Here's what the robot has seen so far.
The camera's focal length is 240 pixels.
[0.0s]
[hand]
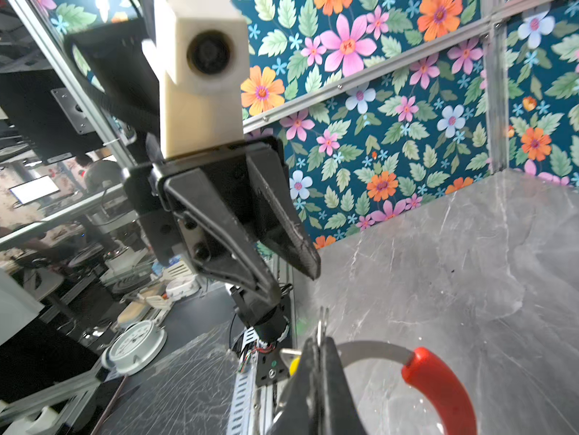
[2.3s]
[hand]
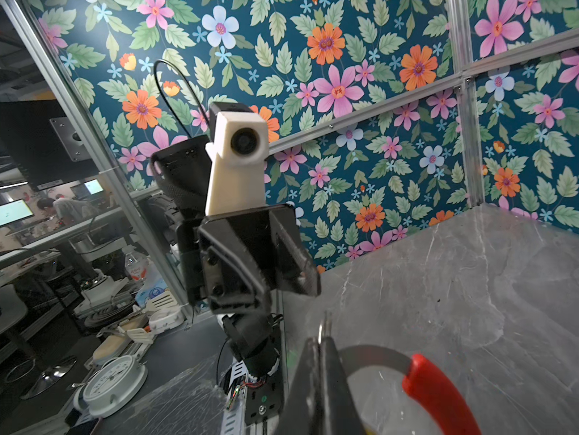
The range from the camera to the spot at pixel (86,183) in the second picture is 80.3 centimeters.
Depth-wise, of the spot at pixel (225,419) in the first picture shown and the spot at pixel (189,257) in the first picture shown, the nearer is the spot at pixel (189,257) in the first picture shown.
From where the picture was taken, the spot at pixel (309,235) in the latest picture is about 81.6 centimeters away.
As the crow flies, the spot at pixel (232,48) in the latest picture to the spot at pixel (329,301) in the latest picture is 66.8 centimeters.
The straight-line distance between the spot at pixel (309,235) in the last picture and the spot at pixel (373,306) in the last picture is 31.3 centimeters.
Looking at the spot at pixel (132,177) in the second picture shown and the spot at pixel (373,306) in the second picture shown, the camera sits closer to the spot at pixel (373,306) in the second picture shown.
